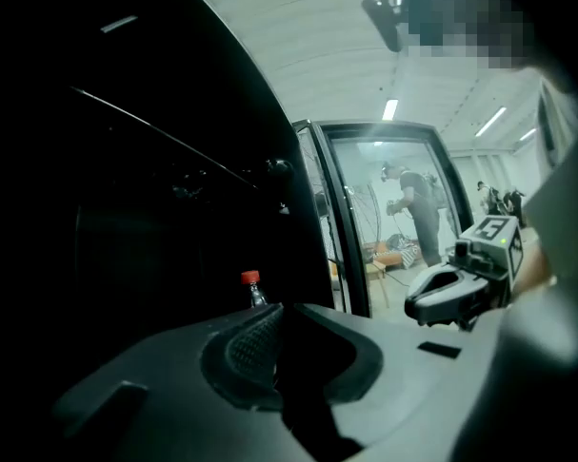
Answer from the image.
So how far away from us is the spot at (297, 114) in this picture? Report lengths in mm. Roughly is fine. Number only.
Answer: 2157
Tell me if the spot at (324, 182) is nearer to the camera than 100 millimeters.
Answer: no
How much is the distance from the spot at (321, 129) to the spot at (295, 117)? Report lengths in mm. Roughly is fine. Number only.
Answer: 2678
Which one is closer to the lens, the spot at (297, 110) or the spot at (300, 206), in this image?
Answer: spot at (300, 206)
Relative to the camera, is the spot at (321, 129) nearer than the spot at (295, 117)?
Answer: yes
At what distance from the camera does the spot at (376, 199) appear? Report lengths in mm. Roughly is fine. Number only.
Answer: 297
